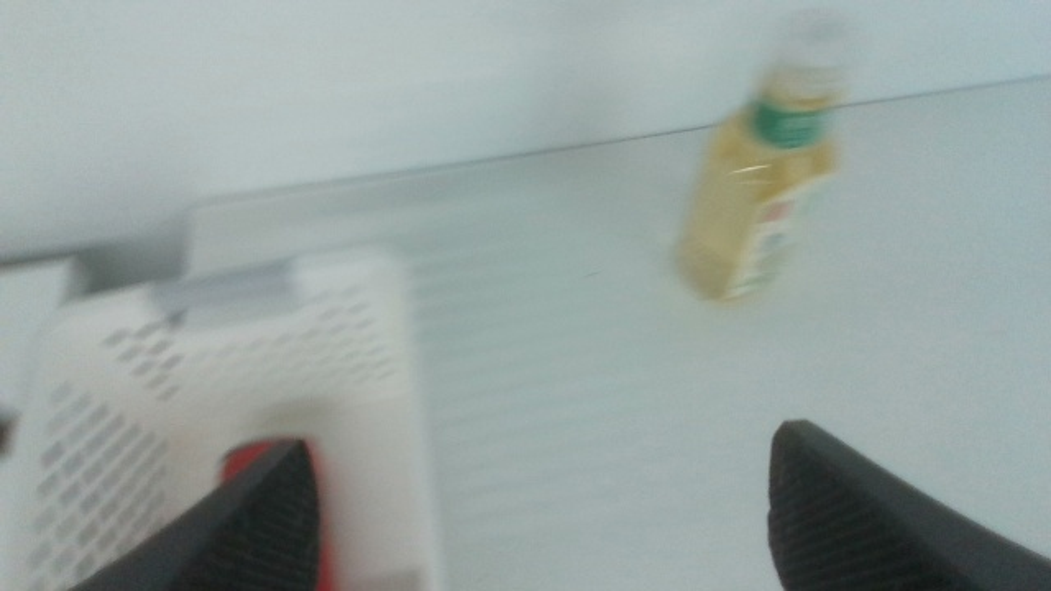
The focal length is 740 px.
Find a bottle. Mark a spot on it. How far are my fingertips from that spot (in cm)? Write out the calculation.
Where the fingertips would meet: pixel (550, 489), depth ≈ 11.9 cm
Bottle: pixel (772, 148), depth ≈ 39.0 cm
Forward = object depth − fingertip depth = 39.0 − 11.9 = 27.1 cm
Right of the fingertips ≈ 12.5 cm
Down from the fingertips ≈ -10.8 cm
Total distance = √(forward² + right² + down²) = √(27.1² + 12.5² + (-10.8)²) = 31.7 cm
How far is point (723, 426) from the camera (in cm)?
46.8
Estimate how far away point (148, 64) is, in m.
0.437
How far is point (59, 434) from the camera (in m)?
0.348
